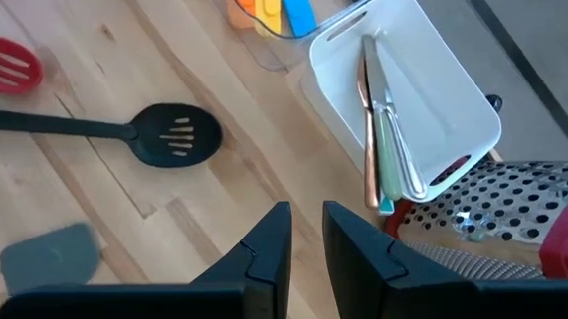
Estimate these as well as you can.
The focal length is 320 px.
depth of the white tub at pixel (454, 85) 36.4 centimetres
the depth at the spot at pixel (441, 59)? 35.5 centimetres
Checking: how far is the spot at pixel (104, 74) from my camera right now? 35.8 centimetres
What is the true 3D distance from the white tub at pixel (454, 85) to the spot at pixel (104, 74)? 39.0 centimetres
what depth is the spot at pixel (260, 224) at 8.7 centimetres
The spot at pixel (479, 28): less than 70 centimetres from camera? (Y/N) N
